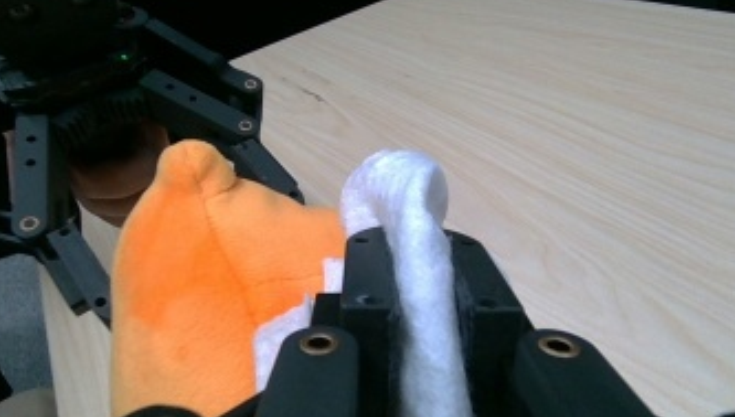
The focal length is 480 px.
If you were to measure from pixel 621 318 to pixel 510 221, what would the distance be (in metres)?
0.08

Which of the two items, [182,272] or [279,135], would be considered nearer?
[182,272]

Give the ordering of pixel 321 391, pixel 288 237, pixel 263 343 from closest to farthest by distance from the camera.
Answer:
1. pixel 321 391
2. pixel 263 343
3. pixel 288 237

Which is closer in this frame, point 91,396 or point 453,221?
point 91,396

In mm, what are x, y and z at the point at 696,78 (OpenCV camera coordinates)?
(249, -98, 369)

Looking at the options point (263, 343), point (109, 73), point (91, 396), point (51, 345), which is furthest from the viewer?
point (51, 345)

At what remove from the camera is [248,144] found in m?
0.18

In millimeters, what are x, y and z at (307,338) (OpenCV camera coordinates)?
(-9, 19, 69)

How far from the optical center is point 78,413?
0.23 m

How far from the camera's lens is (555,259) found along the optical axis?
25.2 centimetres

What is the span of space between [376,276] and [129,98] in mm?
147

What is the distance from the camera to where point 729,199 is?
264 millimetres

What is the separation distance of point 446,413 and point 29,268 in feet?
5.85

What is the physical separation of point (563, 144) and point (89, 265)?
296 mm

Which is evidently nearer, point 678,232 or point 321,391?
point 321,391

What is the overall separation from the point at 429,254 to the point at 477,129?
0.961 feet

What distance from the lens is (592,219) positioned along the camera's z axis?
0.886 feet

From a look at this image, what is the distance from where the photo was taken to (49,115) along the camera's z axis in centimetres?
17.0

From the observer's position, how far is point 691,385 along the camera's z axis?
0.613 feet

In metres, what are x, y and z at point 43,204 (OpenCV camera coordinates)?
(-0.102, -0.001, 0.148)

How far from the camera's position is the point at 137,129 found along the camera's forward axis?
0.21 meters

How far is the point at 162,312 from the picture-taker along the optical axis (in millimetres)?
121

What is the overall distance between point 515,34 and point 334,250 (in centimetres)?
44.1
